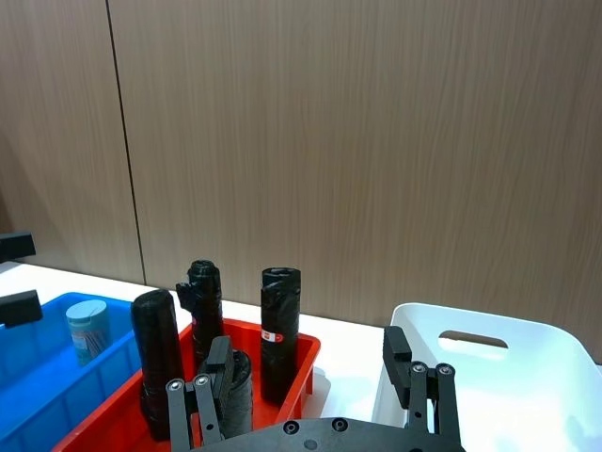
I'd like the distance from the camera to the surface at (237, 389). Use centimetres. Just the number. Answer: 25.2
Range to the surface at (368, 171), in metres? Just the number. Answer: 0.544
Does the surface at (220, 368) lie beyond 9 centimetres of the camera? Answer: yes
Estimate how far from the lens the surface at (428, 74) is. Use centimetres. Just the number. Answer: 48.3
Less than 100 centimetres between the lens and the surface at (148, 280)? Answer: yes
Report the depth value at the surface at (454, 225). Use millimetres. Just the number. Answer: 530
